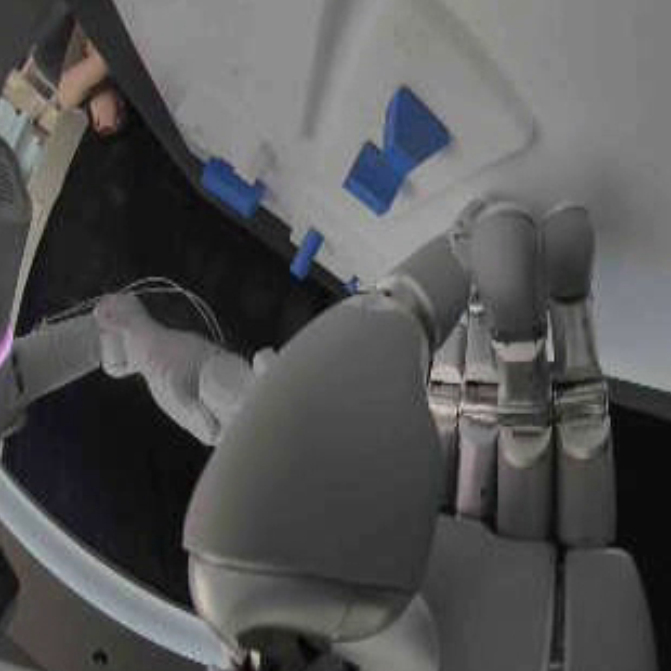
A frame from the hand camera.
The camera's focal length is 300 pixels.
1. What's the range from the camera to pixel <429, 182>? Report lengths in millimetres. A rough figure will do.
113 millimetres
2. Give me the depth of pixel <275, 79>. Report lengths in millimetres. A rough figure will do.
116 millimetres
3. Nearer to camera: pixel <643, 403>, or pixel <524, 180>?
pixel <524, 180>
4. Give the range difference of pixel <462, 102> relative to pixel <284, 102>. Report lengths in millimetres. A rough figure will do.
-60 millimetres
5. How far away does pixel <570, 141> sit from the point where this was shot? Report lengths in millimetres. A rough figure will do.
59 millimetres
